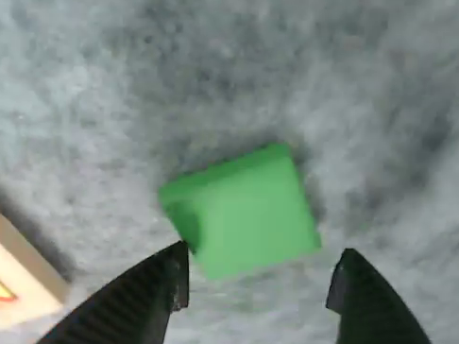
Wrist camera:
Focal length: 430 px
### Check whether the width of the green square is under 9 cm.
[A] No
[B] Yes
[B]

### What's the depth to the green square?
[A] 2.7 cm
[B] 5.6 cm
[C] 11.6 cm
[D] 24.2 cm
[C]

